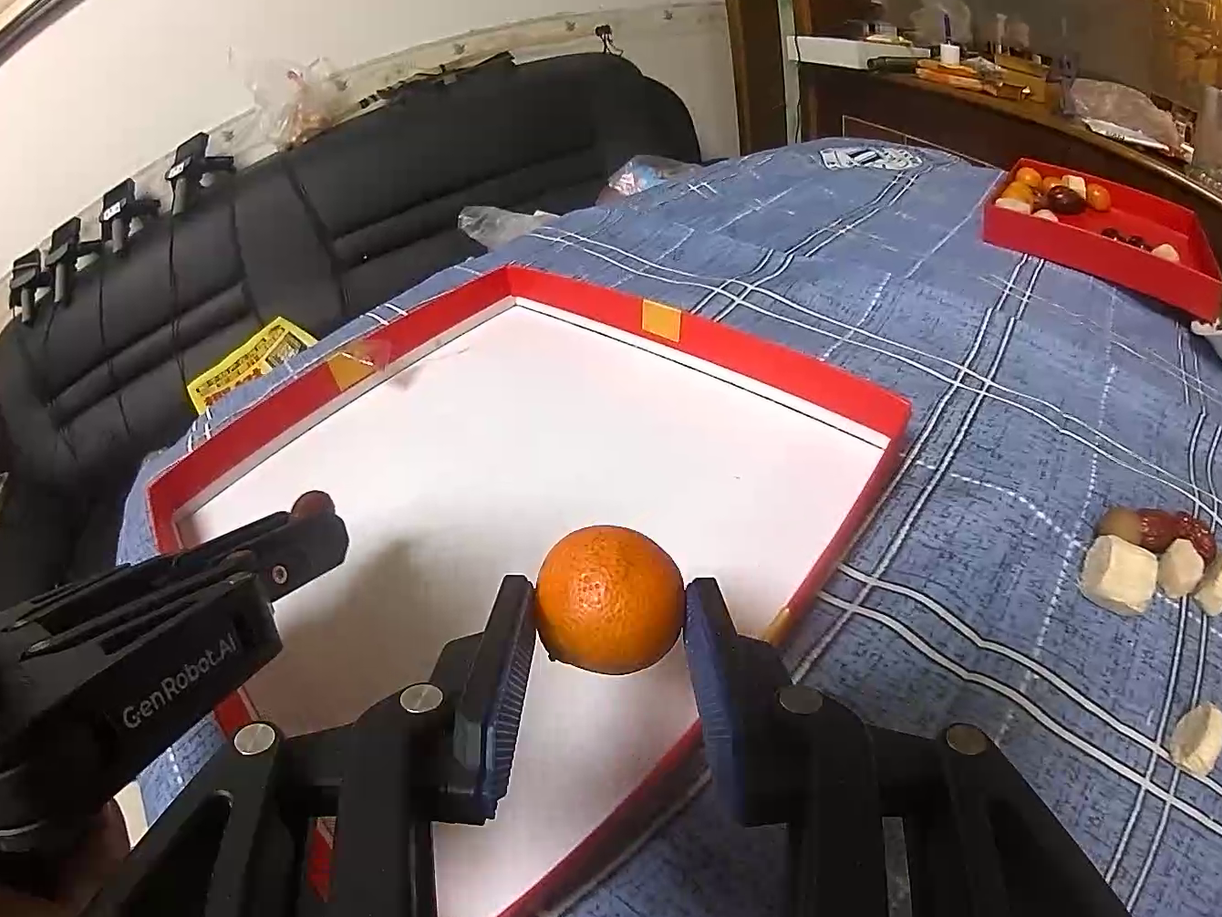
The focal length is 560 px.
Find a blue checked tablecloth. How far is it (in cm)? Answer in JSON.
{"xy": [1024, 413], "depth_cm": 22.5}
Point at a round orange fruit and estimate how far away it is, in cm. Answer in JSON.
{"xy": [612, 599], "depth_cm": 10.9}
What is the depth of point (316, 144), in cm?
93.5
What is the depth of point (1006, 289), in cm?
31.0
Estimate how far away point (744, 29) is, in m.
1.052
